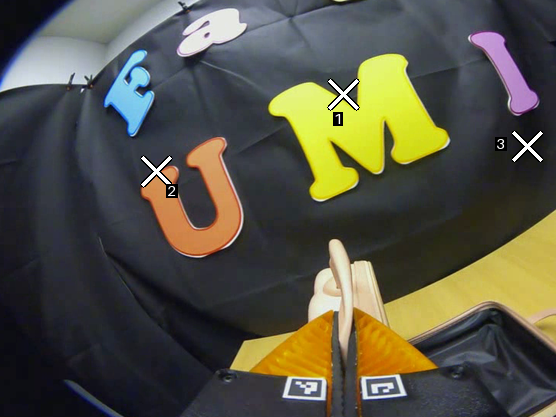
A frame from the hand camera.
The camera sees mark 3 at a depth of 35.3 cm.
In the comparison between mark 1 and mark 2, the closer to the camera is mark 1.
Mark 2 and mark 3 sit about 102.6 cm from each other.
